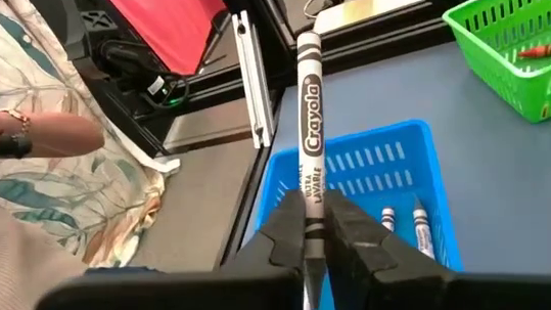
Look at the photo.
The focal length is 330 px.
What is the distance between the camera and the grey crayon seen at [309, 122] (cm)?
10.5
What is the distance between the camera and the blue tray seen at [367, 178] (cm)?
24.6
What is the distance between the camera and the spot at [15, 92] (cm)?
149.3
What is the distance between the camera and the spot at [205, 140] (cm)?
211.1
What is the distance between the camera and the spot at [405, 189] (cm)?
23.8
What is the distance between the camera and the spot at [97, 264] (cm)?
169.8
